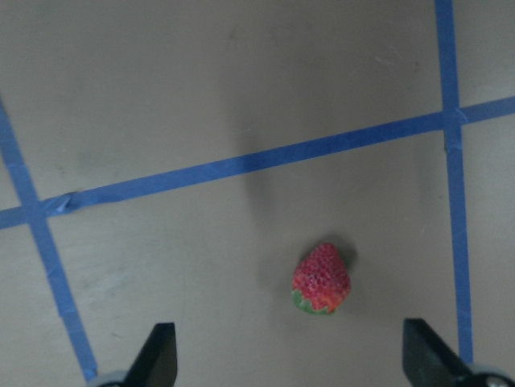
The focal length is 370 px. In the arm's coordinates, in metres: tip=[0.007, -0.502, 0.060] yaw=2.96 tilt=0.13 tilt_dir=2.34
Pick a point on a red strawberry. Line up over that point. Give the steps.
Red strawberry: at (320, 284)
Going straight down, the gripper lands at: (269, 274)
Gap right in the image ≈ 0.025 m
Gap up in the image ≈ 0.005 m (as if seen from straight overhead; perspective puts the point's pixel below the landing spot)
Image right, in the arm's axes = (cos(yaw), sin(yaw)) = (cos(2.96), sin(2.96)) = (-0.984, 0.181)
Image up, in the arm's axes = (-sin(yaw), cos(yaw)) = (-0.181, -0.984)
Move = gap right · image right + gap up · image up = 0.025 · (-0.984, 0.181) + 0.005 · (-0.181, -0.984) = (-0.026, 0.000) m
New position = tip + move = (0.007, -0.502) + (-0.026, 0.000) = (-0.019, -0.502) m
Distance to move = √((-0.026)² + 0.000²) = 0.026 m
Lined up before the move (within 0.02 m)? 0.026 ≥ 0.02, so no
